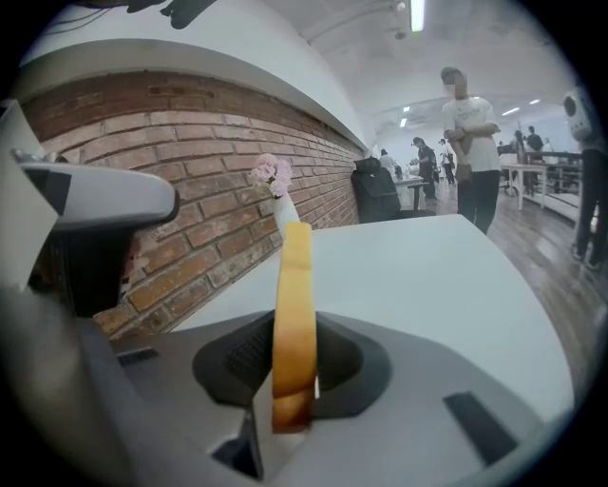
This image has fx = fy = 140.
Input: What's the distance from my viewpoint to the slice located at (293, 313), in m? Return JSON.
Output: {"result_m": 0.079}
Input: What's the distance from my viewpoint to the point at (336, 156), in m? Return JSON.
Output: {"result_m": 1.099}
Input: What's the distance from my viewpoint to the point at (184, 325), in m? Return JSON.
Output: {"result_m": 0.244}
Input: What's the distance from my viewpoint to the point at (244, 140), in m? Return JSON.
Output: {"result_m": 0.416}
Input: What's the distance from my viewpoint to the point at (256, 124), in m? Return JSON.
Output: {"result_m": 0.452}
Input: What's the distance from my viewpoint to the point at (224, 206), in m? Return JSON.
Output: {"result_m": 0.366}
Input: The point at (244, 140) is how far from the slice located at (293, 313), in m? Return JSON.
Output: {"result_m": 0.555}
